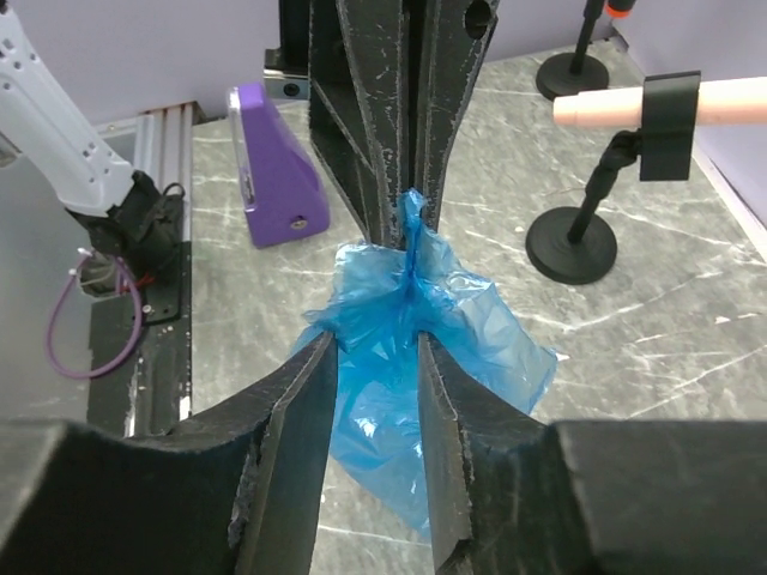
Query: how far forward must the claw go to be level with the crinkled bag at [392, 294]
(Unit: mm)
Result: 8 mm.
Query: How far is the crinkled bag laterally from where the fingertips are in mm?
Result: Right: 5 mm.
